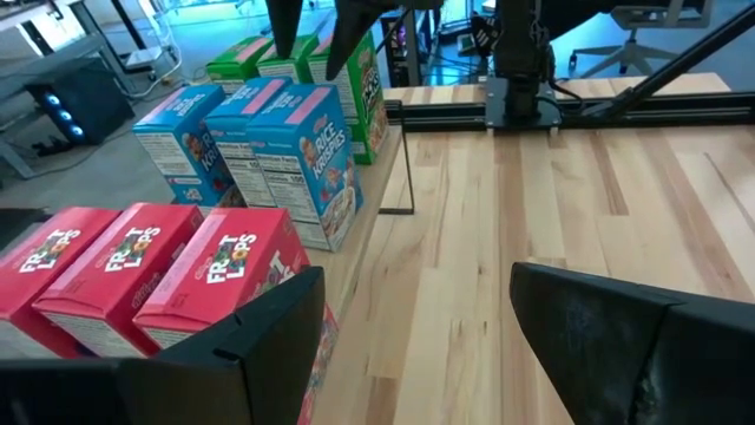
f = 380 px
Taken left-right from the claw, the cereal at 284,149 is located 3.1 inches to the left.
To bring the jaws onto the cereal at 284,149 vertically in the wrist view, the gripper should travel 0.3 inches up.
